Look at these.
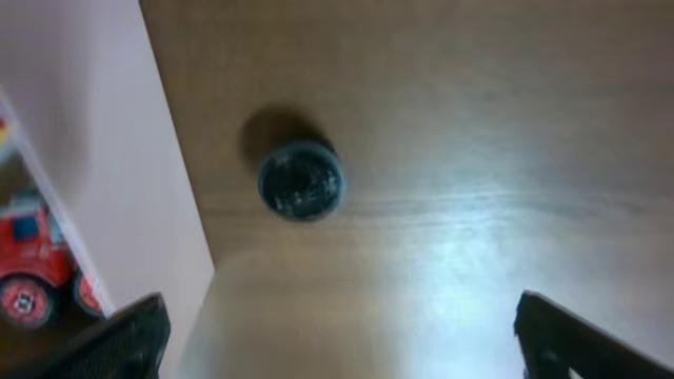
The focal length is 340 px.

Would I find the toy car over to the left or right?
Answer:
Left.
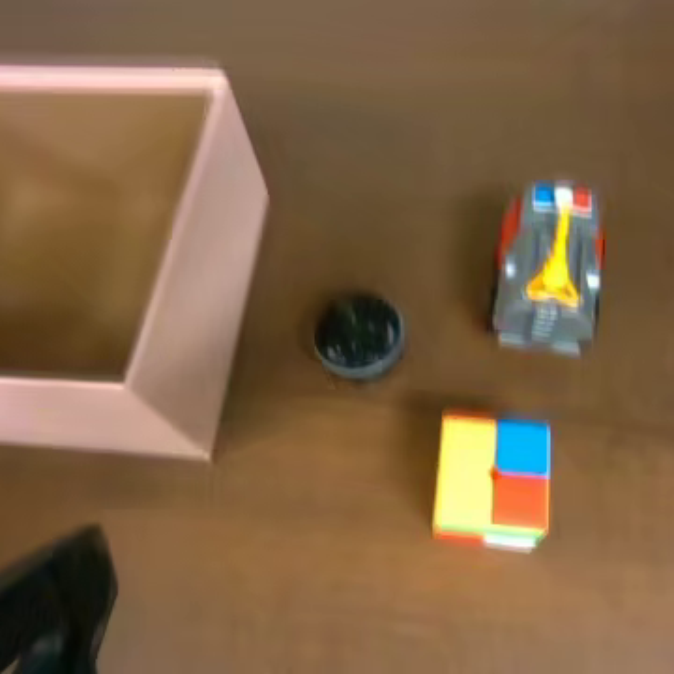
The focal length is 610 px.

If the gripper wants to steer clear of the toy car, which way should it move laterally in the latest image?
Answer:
Left.
